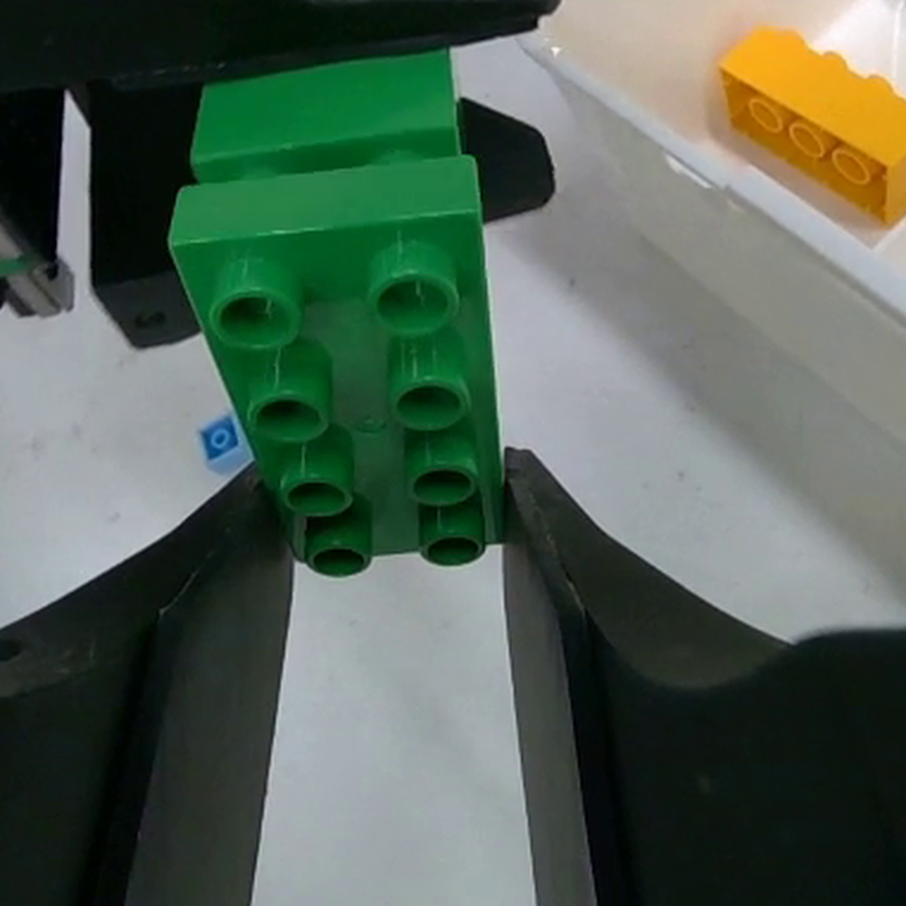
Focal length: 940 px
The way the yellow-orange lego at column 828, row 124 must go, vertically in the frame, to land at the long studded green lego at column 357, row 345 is down.
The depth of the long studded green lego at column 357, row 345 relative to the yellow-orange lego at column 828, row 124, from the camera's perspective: closer.
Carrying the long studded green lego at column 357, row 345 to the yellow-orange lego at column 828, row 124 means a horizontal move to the right in the frame.
